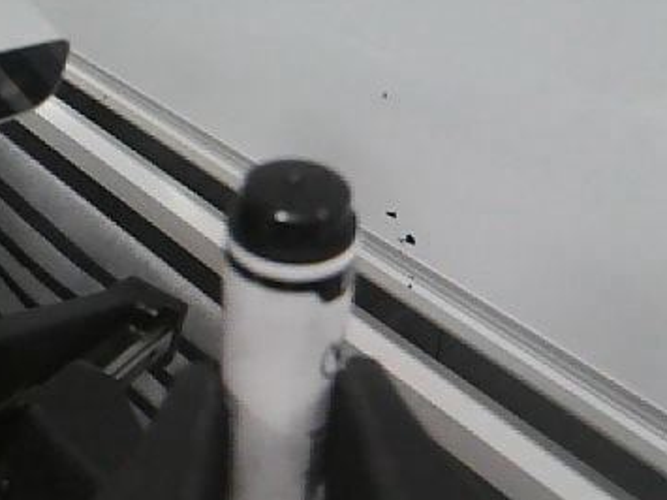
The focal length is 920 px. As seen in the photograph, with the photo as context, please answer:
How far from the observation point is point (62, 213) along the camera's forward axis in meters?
0.582

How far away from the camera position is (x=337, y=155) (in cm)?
36.2

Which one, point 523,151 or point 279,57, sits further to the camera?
point 279,57

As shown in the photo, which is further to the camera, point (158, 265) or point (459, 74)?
point (158, 265)

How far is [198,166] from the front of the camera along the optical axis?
1.434 ft

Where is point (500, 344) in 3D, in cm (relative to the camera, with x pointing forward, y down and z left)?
(33.1, 3.3, -5.9)

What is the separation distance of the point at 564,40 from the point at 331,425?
19.5 centimetres

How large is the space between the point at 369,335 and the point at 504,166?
0.123 metres

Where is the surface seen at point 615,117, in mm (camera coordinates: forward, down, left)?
(267, -38, -81)

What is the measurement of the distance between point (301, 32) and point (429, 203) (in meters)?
0.084

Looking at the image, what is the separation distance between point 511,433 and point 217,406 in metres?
0.276

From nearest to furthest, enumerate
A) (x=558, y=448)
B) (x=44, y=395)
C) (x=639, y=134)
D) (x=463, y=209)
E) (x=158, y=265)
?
(x=44, y=395) < (x=639, y=134) < (x=463, y=209) < (x=558, y=448) < (x=158, y=265)

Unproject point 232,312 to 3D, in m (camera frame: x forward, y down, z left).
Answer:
(0.104, 0.007, 0.011)

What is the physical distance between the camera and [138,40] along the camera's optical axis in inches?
17.48

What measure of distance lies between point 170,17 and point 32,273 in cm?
29.0

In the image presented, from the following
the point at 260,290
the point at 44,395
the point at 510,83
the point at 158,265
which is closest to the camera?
the point at 260,290

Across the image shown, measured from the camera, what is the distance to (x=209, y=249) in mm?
453

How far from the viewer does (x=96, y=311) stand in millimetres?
207

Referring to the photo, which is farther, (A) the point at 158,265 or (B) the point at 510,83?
(A) the point at 158,265

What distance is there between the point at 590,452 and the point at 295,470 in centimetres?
24.9

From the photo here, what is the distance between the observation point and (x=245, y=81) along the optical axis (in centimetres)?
39.0

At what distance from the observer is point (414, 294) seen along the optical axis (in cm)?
35.3

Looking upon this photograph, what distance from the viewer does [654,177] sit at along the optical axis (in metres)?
0.265
